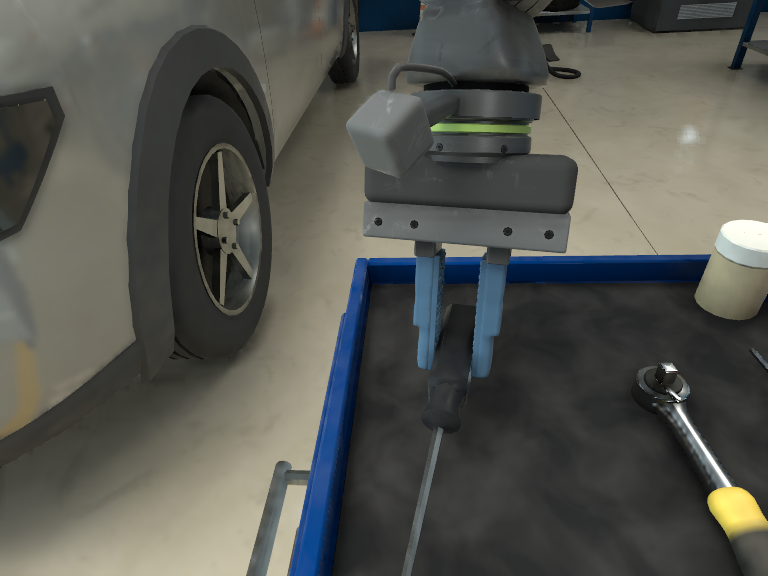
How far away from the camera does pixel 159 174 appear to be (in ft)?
3.031

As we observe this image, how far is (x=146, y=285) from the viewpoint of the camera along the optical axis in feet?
3.005

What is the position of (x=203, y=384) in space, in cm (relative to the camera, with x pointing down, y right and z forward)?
(27.8, -51.9, 140.0)

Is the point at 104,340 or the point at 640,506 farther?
the point at 104,340

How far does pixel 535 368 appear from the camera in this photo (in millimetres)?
378

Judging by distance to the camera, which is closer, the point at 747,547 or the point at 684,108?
the point at 747,547

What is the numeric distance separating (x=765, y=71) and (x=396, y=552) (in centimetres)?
463.0

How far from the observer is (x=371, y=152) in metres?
0.193

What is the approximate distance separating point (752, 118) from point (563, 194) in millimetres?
3424

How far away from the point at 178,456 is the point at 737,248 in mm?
1231

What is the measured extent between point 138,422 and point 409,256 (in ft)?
3.477

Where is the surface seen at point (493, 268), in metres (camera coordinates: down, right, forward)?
(-0.011, 0.062, 0.276)

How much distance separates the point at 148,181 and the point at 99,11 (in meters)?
0.280

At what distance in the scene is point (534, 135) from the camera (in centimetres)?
279.7

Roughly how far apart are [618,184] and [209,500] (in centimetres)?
210.6

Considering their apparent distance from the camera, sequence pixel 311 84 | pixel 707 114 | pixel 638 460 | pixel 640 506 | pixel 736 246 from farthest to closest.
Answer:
1. pixel 707 114
2. pixel 311 84
3. pixel 736 246
4. pixel 638 460
5. pixel 640 506

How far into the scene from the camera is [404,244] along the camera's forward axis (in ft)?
6.368

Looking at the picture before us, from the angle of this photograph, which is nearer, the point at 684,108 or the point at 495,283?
the point at 495,283

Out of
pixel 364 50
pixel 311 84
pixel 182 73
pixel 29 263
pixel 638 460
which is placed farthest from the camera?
pixel 364 50

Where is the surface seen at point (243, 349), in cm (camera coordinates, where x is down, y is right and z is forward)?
(19.0, -43.5, 150.8)

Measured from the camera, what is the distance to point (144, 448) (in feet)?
4.058

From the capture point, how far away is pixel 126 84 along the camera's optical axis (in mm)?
865

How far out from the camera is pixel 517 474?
0.308 meters
